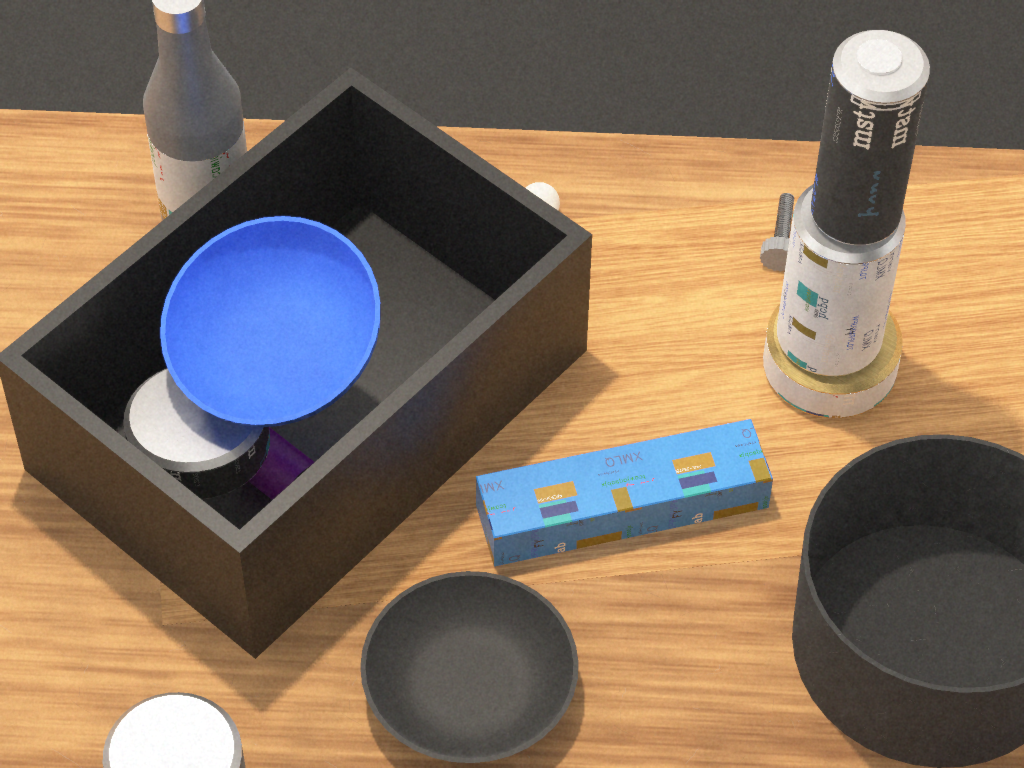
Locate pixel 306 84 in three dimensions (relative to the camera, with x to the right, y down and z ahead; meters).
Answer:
(-0.211, -0.308, 2.769)

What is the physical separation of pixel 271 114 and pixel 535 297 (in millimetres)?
1190

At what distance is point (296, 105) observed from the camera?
2753 millimetres

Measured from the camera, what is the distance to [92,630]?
1598 millimetres

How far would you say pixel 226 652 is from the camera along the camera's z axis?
159.0 centimetres

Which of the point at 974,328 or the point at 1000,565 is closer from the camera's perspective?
the point at 1000,565

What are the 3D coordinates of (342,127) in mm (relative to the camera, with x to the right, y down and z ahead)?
(-107, -163, 1707)

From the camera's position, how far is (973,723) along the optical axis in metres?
1.503

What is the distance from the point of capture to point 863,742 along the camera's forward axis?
1553 mm

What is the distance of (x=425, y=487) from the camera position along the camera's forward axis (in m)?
1.640

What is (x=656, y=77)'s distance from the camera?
2.777 metres

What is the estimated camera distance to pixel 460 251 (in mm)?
1727

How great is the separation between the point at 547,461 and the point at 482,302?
151 millimetres

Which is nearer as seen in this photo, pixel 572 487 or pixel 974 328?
pixel 572 487

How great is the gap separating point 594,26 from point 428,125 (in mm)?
1178

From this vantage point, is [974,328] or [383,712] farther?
[974,328]

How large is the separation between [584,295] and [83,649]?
372 millimetres
